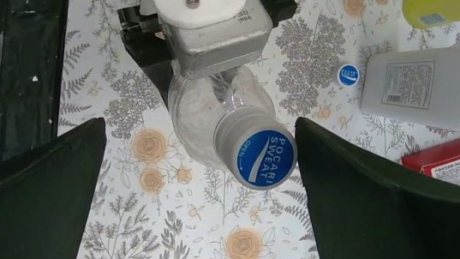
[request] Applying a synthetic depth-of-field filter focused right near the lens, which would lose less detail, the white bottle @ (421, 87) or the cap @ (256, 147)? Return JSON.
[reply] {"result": "the cap"}
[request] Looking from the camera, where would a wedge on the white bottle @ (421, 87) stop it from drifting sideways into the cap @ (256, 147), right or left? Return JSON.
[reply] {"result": "left"}
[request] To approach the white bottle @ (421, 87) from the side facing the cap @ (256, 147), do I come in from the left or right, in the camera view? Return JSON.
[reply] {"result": "left"}
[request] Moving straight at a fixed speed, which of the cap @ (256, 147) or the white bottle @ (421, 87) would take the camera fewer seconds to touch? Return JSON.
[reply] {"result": "the cap"}
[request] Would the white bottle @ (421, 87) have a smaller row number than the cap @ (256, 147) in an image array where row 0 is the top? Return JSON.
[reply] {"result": "yes"}
